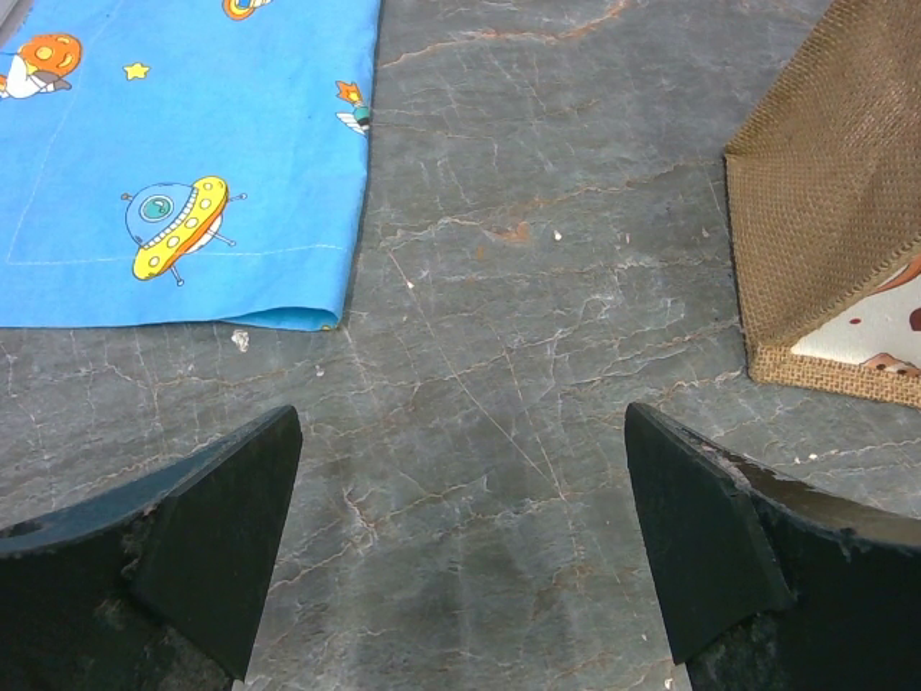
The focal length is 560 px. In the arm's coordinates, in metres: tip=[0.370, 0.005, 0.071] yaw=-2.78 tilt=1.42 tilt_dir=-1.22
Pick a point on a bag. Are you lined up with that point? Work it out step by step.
Bag: at (823, 161)
Spot straight below the gripper: (451, 483)
Offset right in the picture ≈ 0.136 m
Offset up in the picture ≈ 0.106 m
Picture right, in the arm's axes = (cos(yaw), sin(yaw)) = (cos(-2.78), sin(-2.78)) = (-0.935, -0.354)
Picture up, in the arm's axes = (-sin(yaw), cos(yaw)) = (0.354, -0.935)
Move = offset right * picture right + offset up * picture up = 0.136 * (-0.935, -0.354) + 0.106 * (0.354, -0.935) = (-0.090, -0.147) m
New position = tip + move = (0.370, 0.005) + (-0.090, -0.147) = (0.280, -0.142) m
Distance to move = sqrt((-0.090)^2 + (-0.147)^2) = 0.172 m
Lined up (within 0.02 m)? 0.172 >= 0.02, so no
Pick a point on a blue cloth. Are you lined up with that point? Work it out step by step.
Blue cloth: at (183, 140)
Spot straight below the gripper: (451, 483)
Offset right in the picture ≈ -0.125 m
Offset up in the picture ≈ 0.152 m
Picture right, in the arm's axes = (cos(yaw), sin(yaw)) = (cos(-2.78), sin(-2.78)) = (-0.935, -0.354)
Picture up, in the arm's axes = (-sin(yaw), cos(yaw)) = (0.354, -0.935)
Move = offset right * picture right + offset up * picture up = -0.125 * (-0.935, -0.354) + 0.152 * (0.354, -0.935) = (0.171, -0.098) m
New position = tip + move = (0.370, 0.005) + (0.171, -0.098) = (0.541, -0.093) m
Distance to move = sqrt(0.171^2 + (-0.098)^2) = 0.197 m
Lined up (within 0.02 m)? 0.197 >= 0.02, so no
